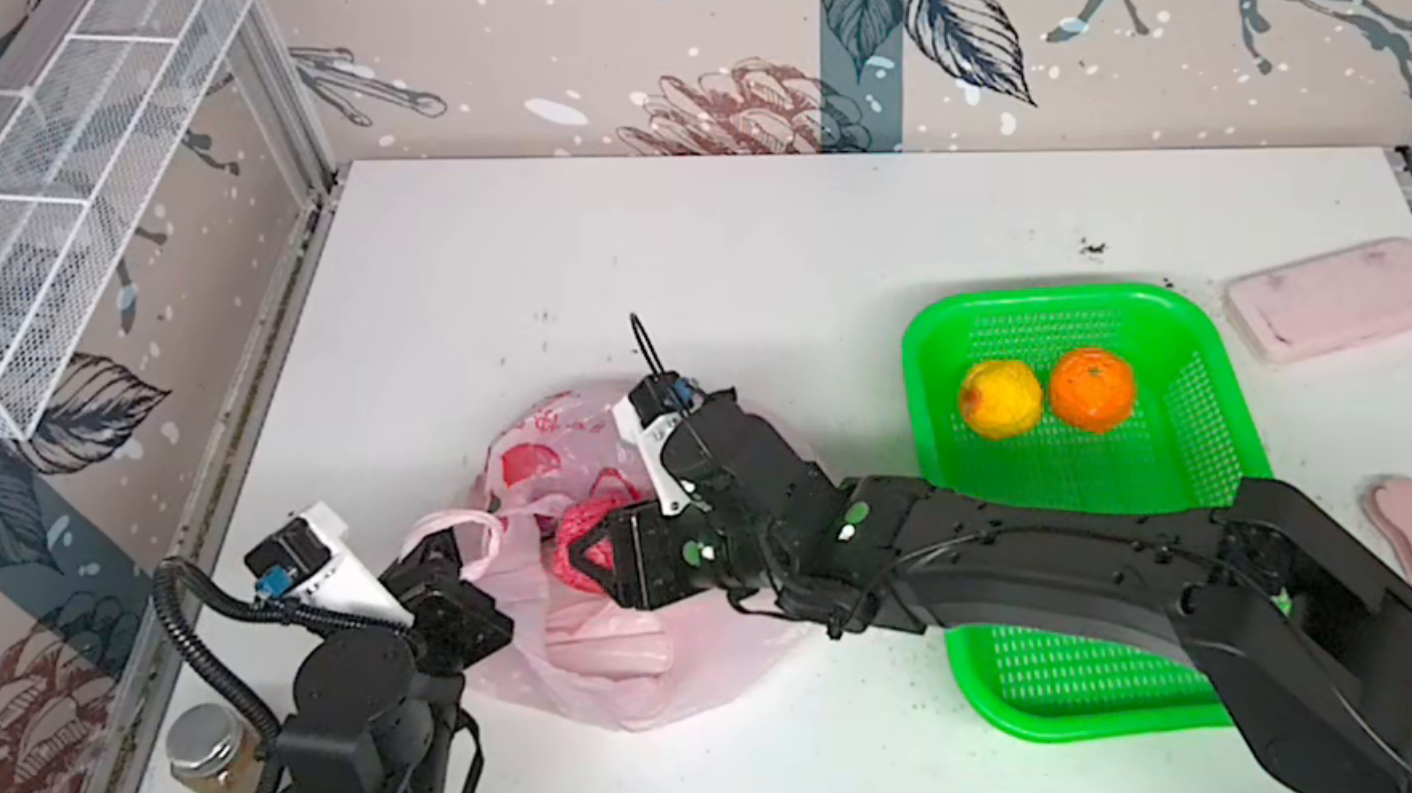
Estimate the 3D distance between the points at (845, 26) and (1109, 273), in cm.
36.2
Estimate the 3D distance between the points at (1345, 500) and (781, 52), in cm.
67.3
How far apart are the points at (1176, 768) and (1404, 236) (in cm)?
62.0
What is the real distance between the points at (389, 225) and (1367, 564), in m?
0.974
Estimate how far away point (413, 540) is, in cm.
72.0
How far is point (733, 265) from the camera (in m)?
1.181
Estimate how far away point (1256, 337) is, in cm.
107.6
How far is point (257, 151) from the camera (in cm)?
119.8
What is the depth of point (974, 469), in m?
0.996
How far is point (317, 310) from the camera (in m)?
1.151
